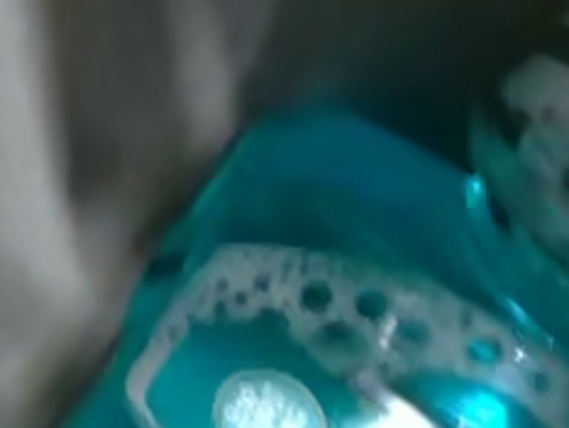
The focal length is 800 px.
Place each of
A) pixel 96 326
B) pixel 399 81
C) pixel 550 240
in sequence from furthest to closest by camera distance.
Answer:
1. pixel 96 326
2. pixel 399 81
3. pixel 550 240

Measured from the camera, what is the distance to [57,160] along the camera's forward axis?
11.3 centimetres

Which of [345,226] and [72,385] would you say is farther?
[72,385]

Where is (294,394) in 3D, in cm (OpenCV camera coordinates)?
(0.1, 1.7, 7.8)

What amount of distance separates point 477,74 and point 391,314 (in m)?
0.036

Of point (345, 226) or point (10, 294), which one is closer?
point (345, 226)

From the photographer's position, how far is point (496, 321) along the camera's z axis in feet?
0.250

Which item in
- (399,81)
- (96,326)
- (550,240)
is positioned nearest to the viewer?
(550,240)

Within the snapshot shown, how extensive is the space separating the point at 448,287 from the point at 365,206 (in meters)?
0.012

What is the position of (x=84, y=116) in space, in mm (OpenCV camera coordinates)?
(-27, -13, 109)

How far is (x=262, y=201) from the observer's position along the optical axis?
84mm

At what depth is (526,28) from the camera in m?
0.092

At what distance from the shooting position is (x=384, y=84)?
99 millimetres

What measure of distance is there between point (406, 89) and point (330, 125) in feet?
0.048

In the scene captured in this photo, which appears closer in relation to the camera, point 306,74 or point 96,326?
point 306,74

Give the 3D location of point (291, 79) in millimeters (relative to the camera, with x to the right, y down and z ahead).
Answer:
(1, -17, 101)

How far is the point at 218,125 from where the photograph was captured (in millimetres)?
106

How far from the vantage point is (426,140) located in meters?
0.101

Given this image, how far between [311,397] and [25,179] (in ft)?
0.193

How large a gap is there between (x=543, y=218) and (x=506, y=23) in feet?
0.098

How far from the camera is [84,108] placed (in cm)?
10.9

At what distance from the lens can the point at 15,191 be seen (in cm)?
11.7
